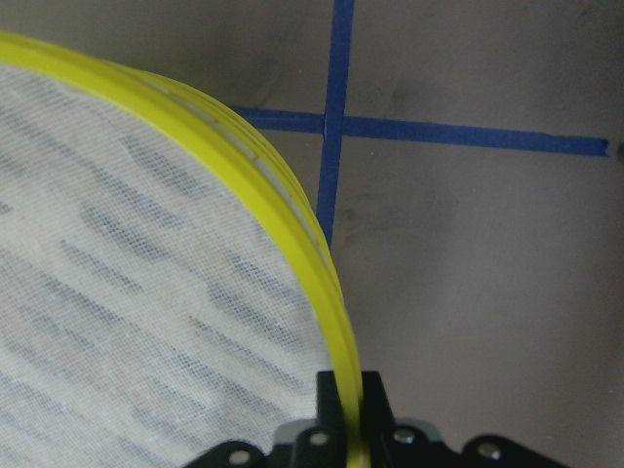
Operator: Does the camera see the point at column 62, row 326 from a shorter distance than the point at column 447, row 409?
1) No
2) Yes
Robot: 2
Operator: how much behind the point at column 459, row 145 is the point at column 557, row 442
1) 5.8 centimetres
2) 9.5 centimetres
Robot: 1
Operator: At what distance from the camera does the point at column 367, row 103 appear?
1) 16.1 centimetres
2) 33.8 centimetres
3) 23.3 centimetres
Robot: 3
